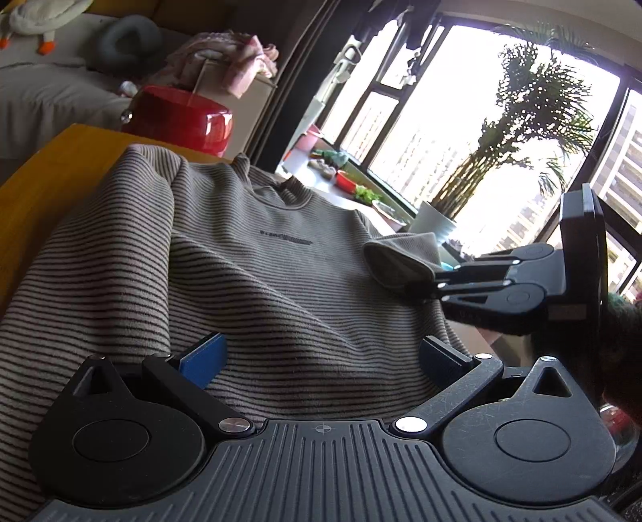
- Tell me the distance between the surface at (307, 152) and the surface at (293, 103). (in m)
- It comes to 2.237 meters.
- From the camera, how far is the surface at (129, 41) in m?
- Looks like 0.801 meters.
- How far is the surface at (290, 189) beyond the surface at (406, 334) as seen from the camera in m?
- Looks like 0.139 meters.
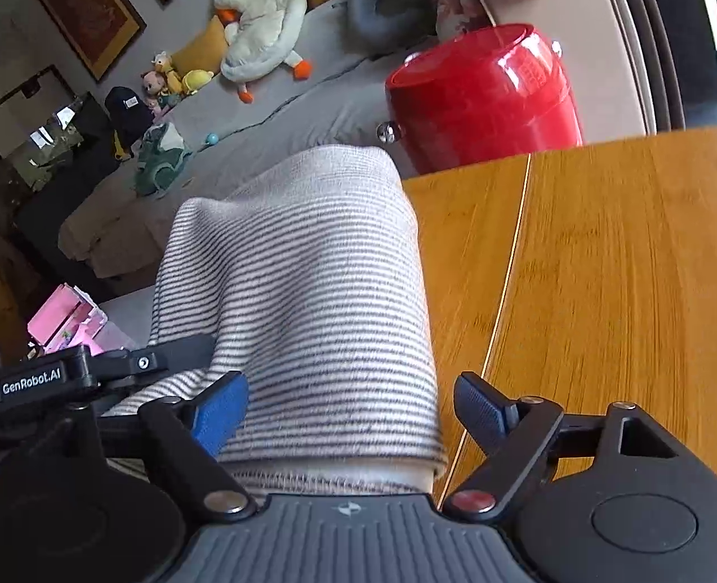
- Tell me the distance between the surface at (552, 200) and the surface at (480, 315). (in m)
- It comes to 0.091 meters.
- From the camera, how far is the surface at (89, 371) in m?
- Looks like 0.148 meters.
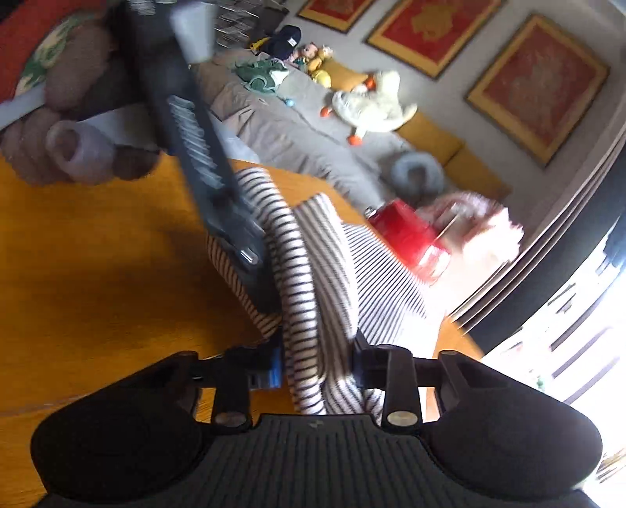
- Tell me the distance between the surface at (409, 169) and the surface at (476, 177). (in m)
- It comes to 0.443 meters.
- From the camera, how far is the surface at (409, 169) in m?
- Looks like 1.464 meters.
